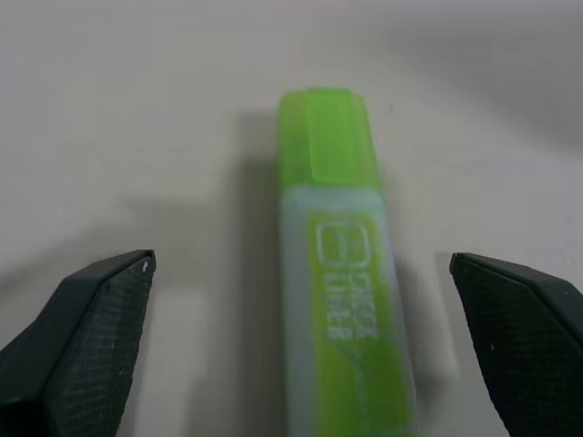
**Question:** Could you work out the distance between the marker at pixel (342, 296) and pixel (548, 370) in inches?
**Answer:** It's about 1.4 inches.

**Question:** How far is the marker at pixel (342, 296) from me, looking through this camera in inches?
**Answer:** 3.4 inches or so.

**Question:** Say whether pixel (548, 370) is located less than 2 inches from the camera that shot this. (yes/no)
**Answer:** no

**Question:** Pixel (162, 240) to pixel (73, 388), how far in inches?
**Answer:** My estimate is 2.1 inches.

**Question:** Along the viewing direction, how far away is pixel (73, 388) in inches?
**Answer:** Estimated at 2.4 inches.

